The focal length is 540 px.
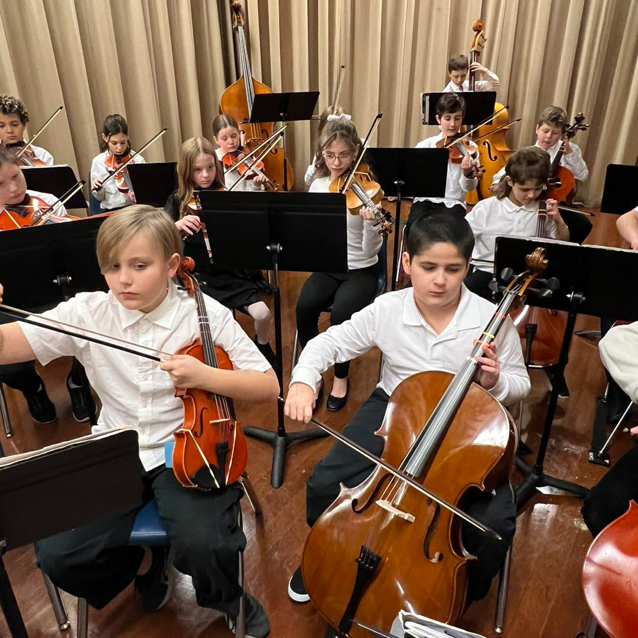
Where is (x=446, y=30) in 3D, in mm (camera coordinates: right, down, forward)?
(1335, -3027, 5629)

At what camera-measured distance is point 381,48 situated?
5719 mm

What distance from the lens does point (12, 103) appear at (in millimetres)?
3102

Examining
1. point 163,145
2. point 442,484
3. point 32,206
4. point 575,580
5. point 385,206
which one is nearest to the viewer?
point 442,484

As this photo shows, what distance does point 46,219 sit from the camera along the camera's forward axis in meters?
2.42

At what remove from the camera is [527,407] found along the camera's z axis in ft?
8.22

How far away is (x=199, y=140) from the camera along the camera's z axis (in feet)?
8.56

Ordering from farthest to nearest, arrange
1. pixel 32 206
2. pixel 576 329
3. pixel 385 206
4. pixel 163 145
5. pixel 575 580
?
pixel 385 206 > pixel 163 145 > pixel 576 329 > pixel 32 206 > pixel 575 580

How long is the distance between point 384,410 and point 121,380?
0.81 meters

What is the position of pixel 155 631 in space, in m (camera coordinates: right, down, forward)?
(-0.47, 0.91, 1.56)

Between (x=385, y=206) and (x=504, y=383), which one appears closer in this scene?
(x=504, y=383)

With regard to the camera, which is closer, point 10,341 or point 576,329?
point 10,341

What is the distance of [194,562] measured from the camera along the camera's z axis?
4.29ft

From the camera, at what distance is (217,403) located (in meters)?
1.40

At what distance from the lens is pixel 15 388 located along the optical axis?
241 cm

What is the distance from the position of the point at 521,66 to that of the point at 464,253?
5108mm

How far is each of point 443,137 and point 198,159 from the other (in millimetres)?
1730

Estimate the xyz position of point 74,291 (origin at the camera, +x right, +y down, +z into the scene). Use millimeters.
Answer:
(-879, -99, 1931)

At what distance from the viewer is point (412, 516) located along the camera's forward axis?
1.24 m

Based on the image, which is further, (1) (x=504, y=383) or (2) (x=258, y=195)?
(2) (x=258, y=195)

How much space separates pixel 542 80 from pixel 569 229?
358 centimetres

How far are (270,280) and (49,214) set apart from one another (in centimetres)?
165

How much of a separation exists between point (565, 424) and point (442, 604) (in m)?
1.49
